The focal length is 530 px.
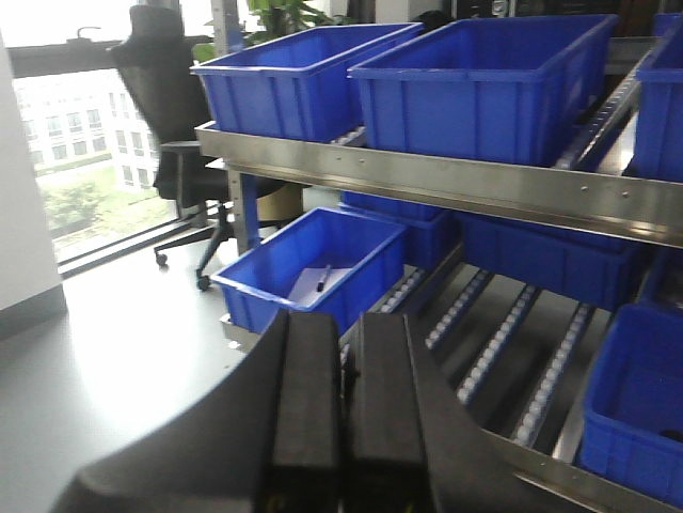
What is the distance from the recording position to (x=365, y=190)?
1078mm

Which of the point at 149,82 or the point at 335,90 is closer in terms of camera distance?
the point at 335,90

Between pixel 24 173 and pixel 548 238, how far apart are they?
1882 mm

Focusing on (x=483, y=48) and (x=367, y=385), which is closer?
(x=367, y=385)

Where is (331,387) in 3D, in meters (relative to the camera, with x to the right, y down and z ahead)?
(0.000, 0.026, 0.090)

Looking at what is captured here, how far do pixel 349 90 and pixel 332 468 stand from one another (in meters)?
1.180

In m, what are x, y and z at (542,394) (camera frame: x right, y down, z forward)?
(0.462, 0.359, 1.175)

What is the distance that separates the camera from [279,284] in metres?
1.663

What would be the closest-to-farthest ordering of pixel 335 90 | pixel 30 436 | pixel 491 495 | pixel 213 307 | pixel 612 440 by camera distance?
pixel 491 495, pixel 612 440, pixel 335 90, pixel 30 436, pixel 213 307

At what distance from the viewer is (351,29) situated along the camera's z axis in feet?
4.930

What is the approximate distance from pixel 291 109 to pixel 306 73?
10.6cm

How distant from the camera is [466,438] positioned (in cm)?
7.9

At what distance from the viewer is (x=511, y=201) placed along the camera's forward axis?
913mm

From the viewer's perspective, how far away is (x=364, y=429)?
8.1cm

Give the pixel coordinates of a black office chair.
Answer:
(172, 117)

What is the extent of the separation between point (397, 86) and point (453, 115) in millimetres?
117

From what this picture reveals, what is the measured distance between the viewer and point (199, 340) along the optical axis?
1.854m

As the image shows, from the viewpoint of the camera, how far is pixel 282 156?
1.196 m
